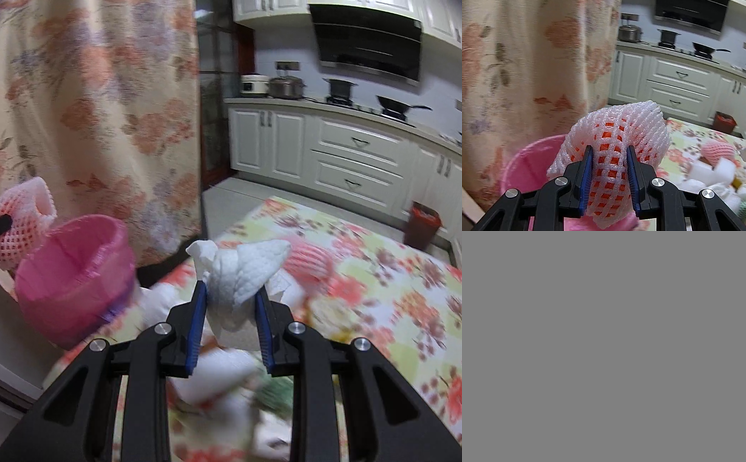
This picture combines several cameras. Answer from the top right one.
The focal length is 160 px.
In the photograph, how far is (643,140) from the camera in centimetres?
12.5

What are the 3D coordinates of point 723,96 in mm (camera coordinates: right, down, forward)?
(1283, -199, 1422)

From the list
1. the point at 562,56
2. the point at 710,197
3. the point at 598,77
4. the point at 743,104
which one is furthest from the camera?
the point at 743,104

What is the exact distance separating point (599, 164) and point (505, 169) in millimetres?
212

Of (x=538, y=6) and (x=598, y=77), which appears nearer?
(x=538, y=6)

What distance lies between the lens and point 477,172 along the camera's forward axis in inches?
6.52

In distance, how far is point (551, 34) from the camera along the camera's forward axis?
0.920 feet

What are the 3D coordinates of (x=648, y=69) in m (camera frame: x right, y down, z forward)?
(0.469, -0.495, 1.666)

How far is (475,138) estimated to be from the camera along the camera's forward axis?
0.162 metres

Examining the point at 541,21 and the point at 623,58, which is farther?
the point at 623,58

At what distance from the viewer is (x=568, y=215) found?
0.218 feet

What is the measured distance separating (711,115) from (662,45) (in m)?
0.975

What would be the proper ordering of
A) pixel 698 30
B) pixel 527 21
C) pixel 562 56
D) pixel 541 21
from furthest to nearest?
pixel 698 30 > pixel 562 56 > pixel 541 21 > pixel 527 21

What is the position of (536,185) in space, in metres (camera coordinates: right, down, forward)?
(-0.156, 0.160, 0.329)

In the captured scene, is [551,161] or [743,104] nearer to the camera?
[551,161]

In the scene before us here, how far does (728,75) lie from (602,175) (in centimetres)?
183.2

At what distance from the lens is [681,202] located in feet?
0.201

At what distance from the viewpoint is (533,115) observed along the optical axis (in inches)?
12.90

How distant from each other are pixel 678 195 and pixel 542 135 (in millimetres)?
350

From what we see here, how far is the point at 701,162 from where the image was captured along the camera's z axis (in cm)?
38.6

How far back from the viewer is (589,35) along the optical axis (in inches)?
16.13

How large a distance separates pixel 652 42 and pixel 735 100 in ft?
4.159

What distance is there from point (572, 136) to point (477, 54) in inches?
6.38
